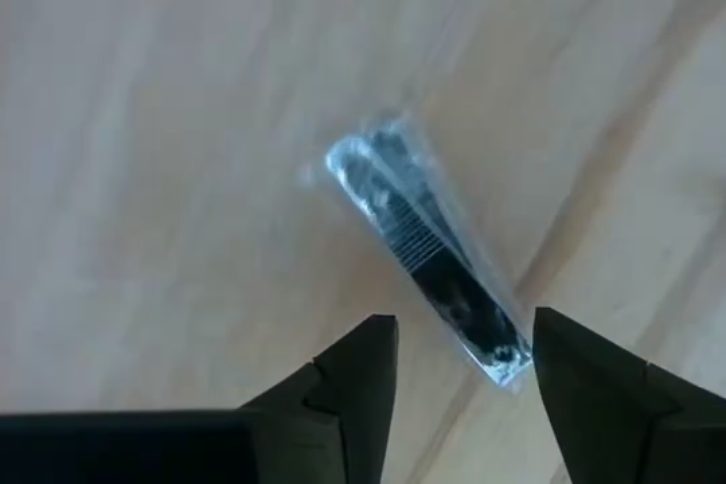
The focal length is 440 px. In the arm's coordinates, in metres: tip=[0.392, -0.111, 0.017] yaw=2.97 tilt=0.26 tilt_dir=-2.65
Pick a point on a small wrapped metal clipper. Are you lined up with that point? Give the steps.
Small wrapped metal clipper: at (426, 256)
Where the gripper would land: (455, 312)
Error right in the image ≈ -0.008 m
Error up in the image ≈ 0.016 m
Image right, in the arm's axes = (cos(yaw), sin(yaw)) = (cos(2.97), sin(2.97)) = (-0.985, 0.171)
Image up, in the arm's axes = (-sin(yaw), cos(yaw)) = (-0.171, -0.985)
Move = error right × image right + error up × image up = -0.008 × (-0.985, 0.171) + 0.016 × (-0.171, -0.985) = (0.005, -0.017) m
New position = tip + move = (0.392, -0.111) + (0.005, -0.017) = (0.397, -0.128) m
Length of the move = √(0.005² + (-0.017)²) = 0.018 m
Lined up (within 0.02 m)? 0.018 < 0.02, so yes
